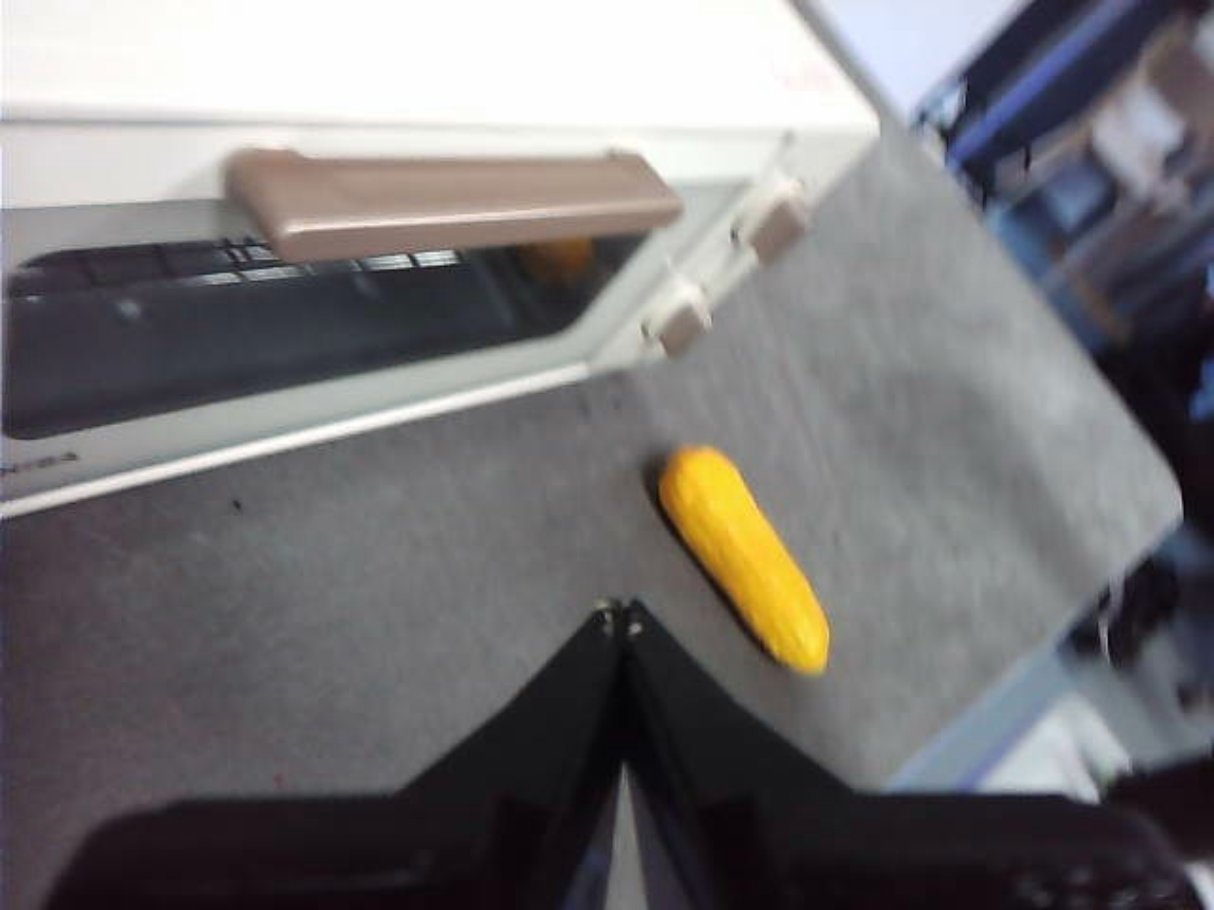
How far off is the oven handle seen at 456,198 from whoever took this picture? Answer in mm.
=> approximately 221mm
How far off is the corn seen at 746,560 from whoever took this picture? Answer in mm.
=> approximately 446mm
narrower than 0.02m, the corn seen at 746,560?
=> no
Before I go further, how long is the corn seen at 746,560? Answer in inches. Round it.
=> approximately 6in
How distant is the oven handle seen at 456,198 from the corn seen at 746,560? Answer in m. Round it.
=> approximately 0.28m
